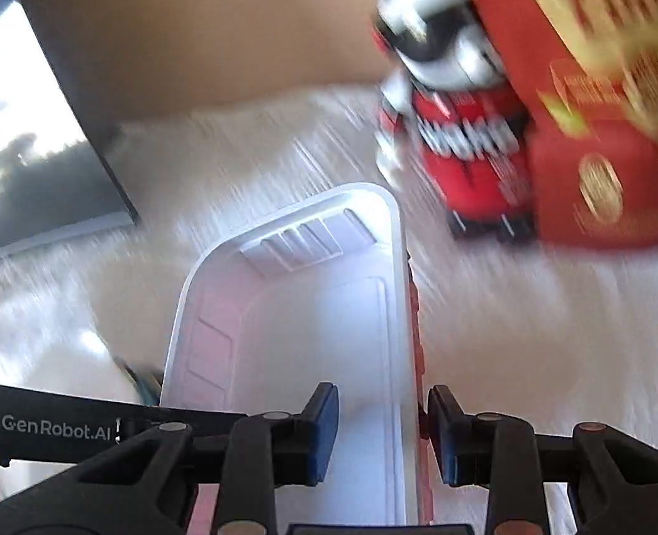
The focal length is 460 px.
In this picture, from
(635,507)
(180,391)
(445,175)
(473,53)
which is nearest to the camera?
(635,507)

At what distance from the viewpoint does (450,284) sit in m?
0.369

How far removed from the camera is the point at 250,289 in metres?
0.196

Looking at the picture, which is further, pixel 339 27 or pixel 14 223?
pixel 14 223

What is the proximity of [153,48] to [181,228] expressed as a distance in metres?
0.218

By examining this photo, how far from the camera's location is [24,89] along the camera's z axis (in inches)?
15.16

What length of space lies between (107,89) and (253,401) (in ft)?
1.748

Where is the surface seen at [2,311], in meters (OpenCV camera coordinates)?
(-0.505, 0.062, 0.591)

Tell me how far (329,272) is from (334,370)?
0.138 feet

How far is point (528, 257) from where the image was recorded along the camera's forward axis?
0.354 m

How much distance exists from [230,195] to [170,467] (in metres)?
0.437

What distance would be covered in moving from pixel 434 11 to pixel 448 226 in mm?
206

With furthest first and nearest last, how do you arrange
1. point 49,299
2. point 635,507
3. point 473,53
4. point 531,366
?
point 49,299, point 531,366, point 473,53, point 635,507

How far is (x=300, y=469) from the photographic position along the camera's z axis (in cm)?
9.0

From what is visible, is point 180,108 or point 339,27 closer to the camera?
point 339,27

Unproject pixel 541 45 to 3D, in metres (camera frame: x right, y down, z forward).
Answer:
(0.120, -0.131, 0.231)

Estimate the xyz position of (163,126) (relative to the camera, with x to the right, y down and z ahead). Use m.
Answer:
(-0.213, -0.178, 0.554)

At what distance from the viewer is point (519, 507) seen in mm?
57

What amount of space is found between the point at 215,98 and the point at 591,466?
53.8 centimetres

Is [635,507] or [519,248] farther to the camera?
[519,248]

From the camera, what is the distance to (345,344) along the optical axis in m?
0.167

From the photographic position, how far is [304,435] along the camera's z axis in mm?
93

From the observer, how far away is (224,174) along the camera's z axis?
1.637 ft
